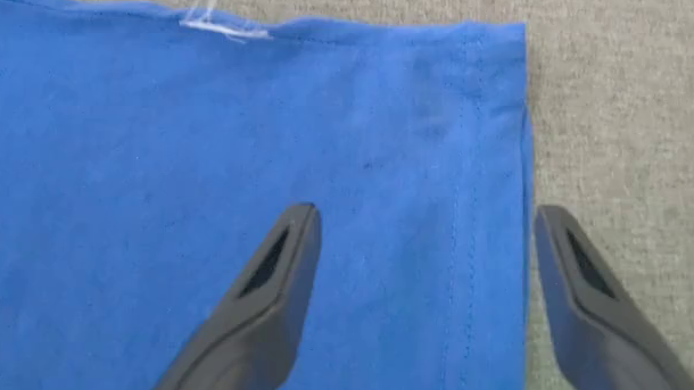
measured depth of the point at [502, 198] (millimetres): 145
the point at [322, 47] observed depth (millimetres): 167
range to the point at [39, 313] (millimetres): 142
